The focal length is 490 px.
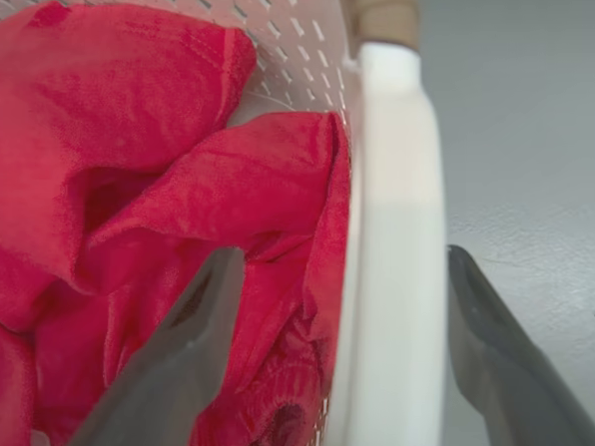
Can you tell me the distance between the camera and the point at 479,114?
20.4cm

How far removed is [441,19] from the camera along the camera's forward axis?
0.691ft

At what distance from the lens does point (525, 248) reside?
0.19 m

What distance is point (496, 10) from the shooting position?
0.673ft

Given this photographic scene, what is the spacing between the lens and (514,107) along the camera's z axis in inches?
7.88

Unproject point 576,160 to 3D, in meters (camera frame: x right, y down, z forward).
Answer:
(0.115, -0.026, 0.190)

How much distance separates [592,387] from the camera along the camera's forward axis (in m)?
0.18

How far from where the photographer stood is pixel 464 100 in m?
0.21

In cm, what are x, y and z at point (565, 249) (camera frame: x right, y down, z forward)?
(10.9, 1.1, 18.8)

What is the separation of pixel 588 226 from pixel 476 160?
5.3cm

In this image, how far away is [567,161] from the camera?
0.629 ft

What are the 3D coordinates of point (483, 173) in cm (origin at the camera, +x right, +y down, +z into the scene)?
(7.9, -2.1, 20.0)

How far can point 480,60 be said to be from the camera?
20.6 centimetres
